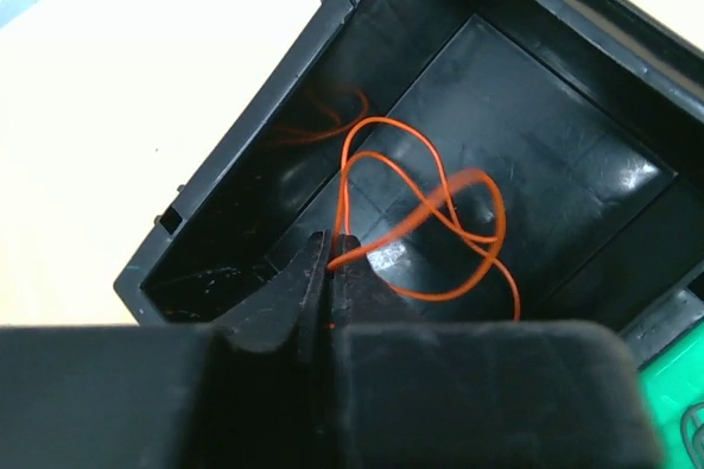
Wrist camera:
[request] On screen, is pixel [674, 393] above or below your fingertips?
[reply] below
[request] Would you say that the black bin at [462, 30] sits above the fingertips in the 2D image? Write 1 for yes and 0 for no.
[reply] 1
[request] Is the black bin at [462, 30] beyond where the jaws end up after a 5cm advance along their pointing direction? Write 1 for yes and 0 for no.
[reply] 1
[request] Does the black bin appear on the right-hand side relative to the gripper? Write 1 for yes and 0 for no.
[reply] 1
